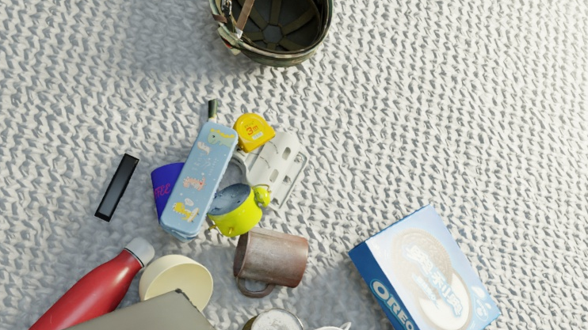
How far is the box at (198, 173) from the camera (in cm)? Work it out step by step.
Edge pixels: (224, 125), (174, 236)
Physical size parallel to the image plane ≈ 19.1 cm
Apparent size = √((224 − 174)² + (236 − 125)²) = 122 px
Focal length ≈ 730 px
Distance = focal length × physical size / apparent size = 730 × 19.1 / 122 = 114.3 cm
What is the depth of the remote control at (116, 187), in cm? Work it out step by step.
Edge pixels: (132, 156), (101, 219)
Physical size parallel to the image plane ≈ 11.6 cm
Apparent size = √((132 − 101)² + (219 − 156)²) = 70 px
Distance = focal length × physical size / apparent size = 730 × 11.6 / 70 = 121.0 cm
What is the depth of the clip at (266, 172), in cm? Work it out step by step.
Edge pixels: (234, 152), (285, 203)
Physical size parallel to the image plane ≈ 12.3 cm
Apparent size = √((285 − 234)² + (203 − 152)²) = 72 px
Distance = focal length × physical size / apparent size = 730 × 12.3 / 72 = 124.7 cm
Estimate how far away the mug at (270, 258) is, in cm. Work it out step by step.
Edge pixels: (233, 262), (307, 262)
Physical size parallel to the image plane ≈ 12.2 cm
Apparent size = 307 − 233 = 74 px
Distance = focal length × physical size / apparent size = 730 × 12.2 / 74 = 120.4 cm
